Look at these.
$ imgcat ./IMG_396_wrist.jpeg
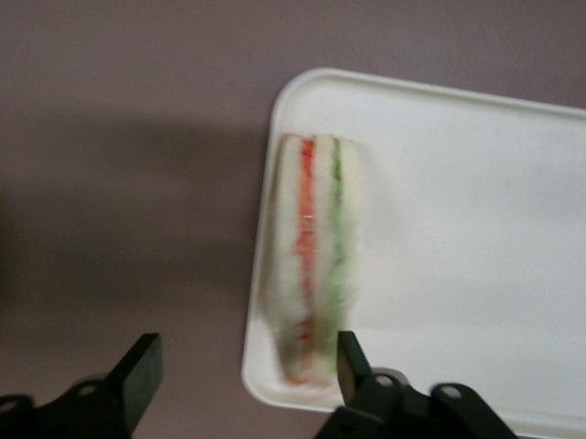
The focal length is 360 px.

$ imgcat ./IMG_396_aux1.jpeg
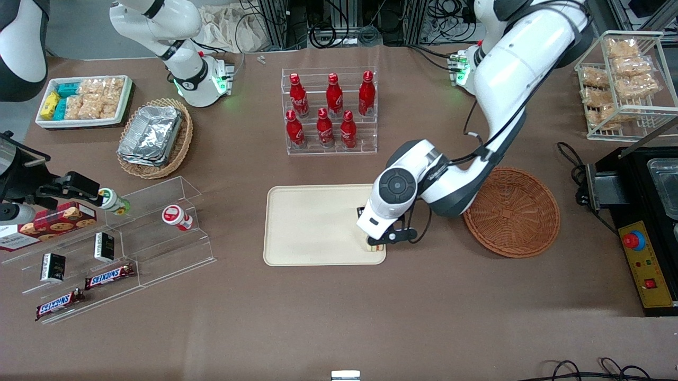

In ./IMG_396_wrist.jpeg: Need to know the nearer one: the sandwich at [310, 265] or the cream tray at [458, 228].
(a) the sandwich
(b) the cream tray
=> a
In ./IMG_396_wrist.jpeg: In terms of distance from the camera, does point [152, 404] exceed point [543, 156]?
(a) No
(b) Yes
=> b
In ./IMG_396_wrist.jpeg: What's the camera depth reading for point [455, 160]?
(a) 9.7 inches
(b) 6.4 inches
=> a
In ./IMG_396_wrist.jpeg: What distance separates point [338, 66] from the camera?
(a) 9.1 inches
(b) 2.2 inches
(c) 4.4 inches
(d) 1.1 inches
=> a
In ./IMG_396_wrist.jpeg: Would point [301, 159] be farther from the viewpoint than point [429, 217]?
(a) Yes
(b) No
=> b
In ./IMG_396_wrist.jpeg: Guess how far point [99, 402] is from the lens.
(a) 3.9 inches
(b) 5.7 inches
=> a
